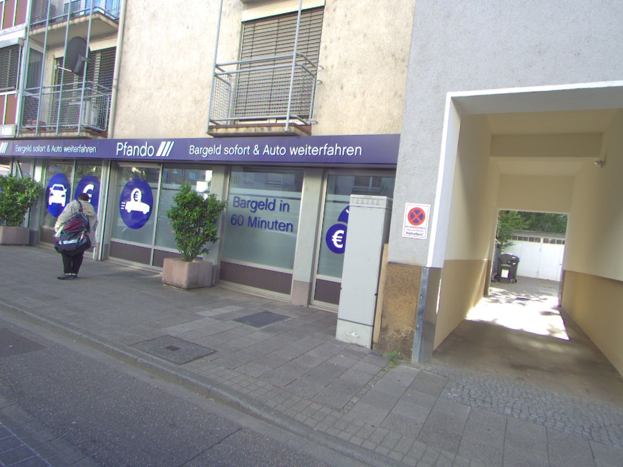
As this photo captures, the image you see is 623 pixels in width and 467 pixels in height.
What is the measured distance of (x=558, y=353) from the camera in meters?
5.90

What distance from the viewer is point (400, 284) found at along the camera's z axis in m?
4.61

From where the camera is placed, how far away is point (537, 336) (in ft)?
23.3

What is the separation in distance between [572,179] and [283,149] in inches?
423

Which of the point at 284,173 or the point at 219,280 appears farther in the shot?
the point at 284,173

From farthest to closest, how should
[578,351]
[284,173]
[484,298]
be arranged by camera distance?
[484,298], [284,173], [578,351]

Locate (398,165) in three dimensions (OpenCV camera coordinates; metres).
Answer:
(1.31, -0.98, 5.78)

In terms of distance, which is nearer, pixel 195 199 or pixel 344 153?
pixel 344 153

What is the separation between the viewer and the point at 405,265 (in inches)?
183

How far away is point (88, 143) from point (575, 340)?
37.3 ft

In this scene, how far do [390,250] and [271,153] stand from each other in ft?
10.2

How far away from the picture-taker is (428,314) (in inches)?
177

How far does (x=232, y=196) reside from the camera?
8.11 m

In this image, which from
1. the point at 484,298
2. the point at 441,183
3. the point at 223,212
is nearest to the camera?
the point at 441,183

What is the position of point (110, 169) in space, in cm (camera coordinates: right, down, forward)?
(-500, -153, 964)

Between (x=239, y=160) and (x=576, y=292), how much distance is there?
30.2 feet

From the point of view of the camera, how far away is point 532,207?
13.0 metres

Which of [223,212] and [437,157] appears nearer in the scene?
[437,157]

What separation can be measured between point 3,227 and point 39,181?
159cm

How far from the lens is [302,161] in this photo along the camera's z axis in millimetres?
6495

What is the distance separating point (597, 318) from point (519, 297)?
712cm

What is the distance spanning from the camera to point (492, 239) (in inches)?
537

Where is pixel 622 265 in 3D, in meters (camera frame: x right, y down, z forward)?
(4.53, 0.46, 5.55)
